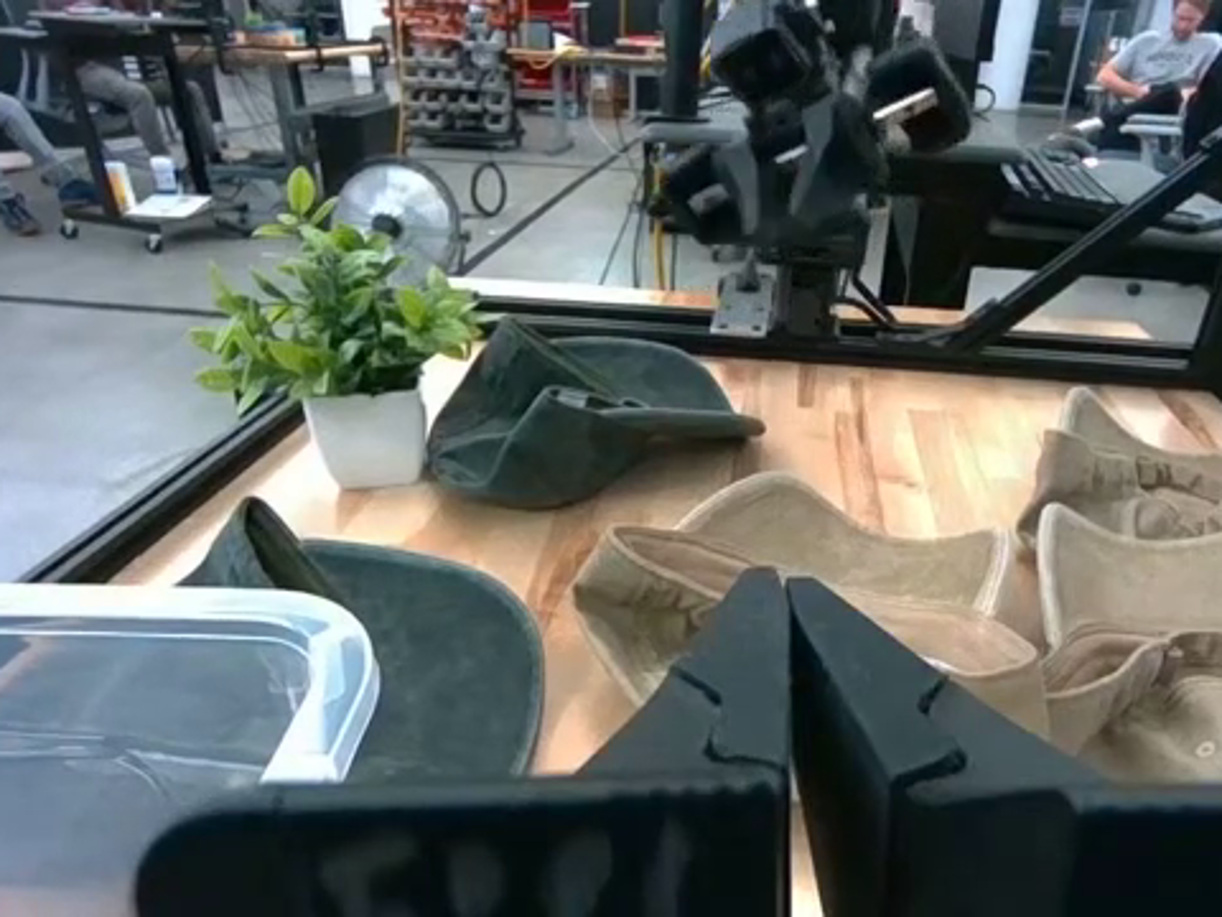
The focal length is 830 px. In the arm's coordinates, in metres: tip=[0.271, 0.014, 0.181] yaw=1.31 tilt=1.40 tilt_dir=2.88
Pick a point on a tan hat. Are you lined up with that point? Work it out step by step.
Tan hat: at (1210, 648)
Going straight down, the gripper lands: below the image
Gap right in the image ≈ 0.209 m
Gap up in the image ≈ 0.186 m
Image right, in the arm's axes = (cos(yaw), sin(yaw)) = (cos(1.31), sin(1.31)) = (0.258, 0.966)
Image up, in the arm's axes = (-sin(yaw), cos(yaw)) = (-0.966, 0.258)
Move = gap right * image right + gap up * image up = 0.209 * (0.258, 0.966) + 0.186 * (-0.966, 0.258) = (-0.126, 0.250) m
New position = tip + move = (0.271, 0.014) + (-0.126, 0.250) = (0.145, 0.264) m
Length of the move = sqrt((-0.126)^2 + 0.250^2) = 0.280 m
Lined up (within 0.02 m)? 0.280 >= 0.02, so no
